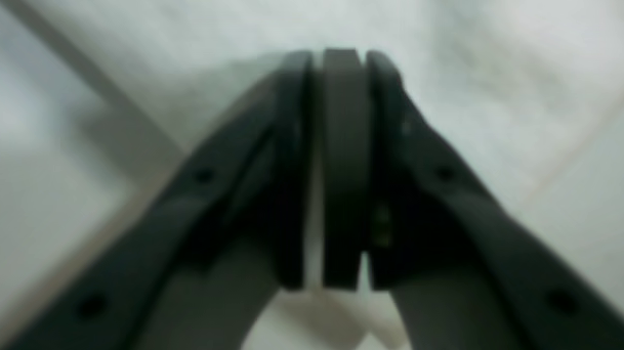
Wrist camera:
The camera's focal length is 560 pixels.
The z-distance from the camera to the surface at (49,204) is 15.1 cm.
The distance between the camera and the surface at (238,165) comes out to 8.6 cm.
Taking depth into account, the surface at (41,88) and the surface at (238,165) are 8.5 cm apart.
